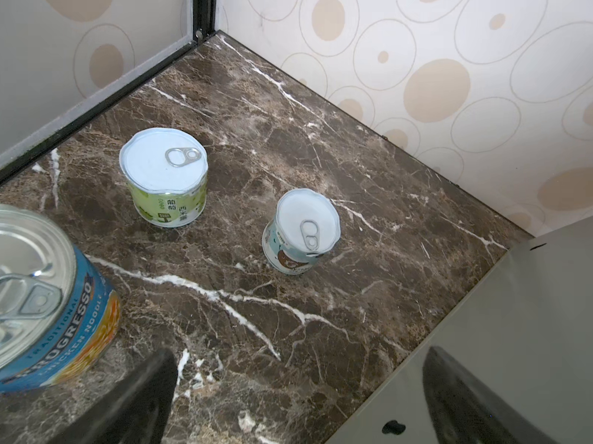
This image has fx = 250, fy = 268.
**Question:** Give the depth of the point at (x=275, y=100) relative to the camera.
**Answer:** ~0.429 meters

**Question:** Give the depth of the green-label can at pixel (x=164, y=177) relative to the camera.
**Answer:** ~0.231 meters

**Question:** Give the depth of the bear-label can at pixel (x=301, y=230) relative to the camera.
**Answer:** ~0.258 meters

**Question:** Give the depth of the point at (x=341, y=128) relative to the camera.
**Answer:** ~0.459 meters

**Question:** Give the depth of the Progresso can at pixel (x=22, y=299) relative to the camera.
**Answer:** ~0.124 meters

